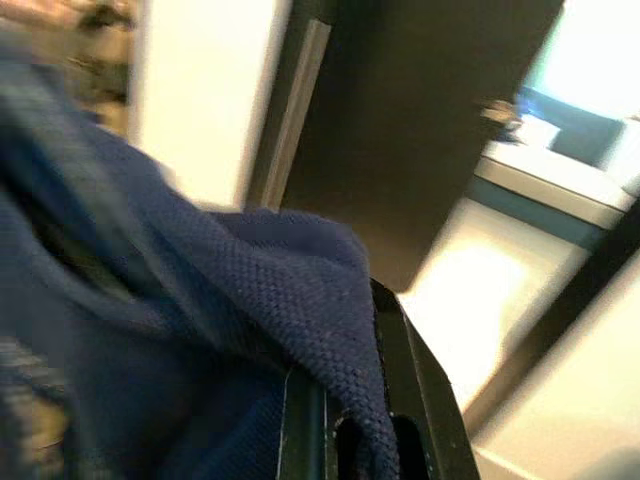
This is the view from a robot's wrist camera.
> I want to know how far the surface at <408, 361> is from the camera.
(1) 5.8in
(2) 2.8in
(2)
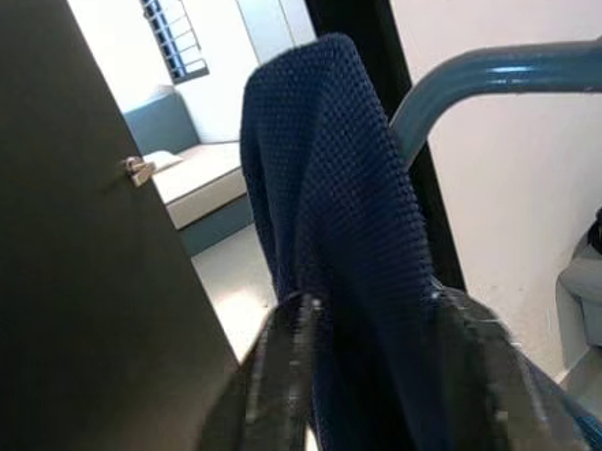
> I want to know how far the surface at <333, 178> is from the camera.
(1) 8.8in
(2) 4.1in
(2)
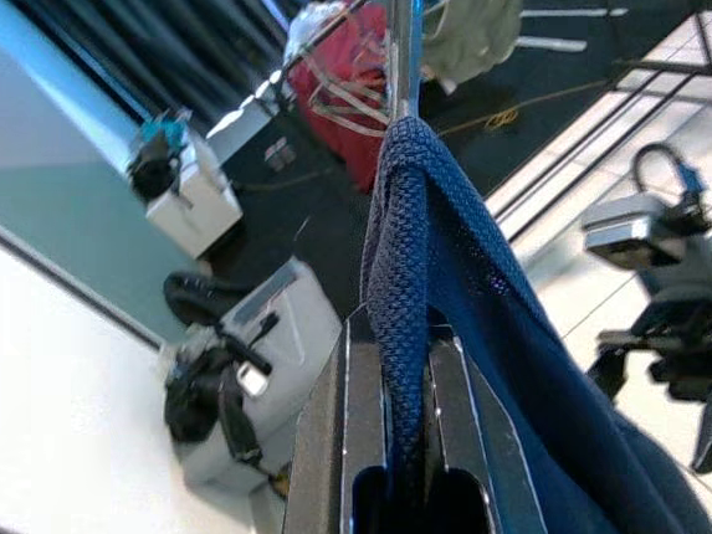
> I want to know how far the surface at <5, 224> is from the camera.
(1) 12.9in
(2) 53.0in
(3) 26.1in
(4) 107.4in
(2)
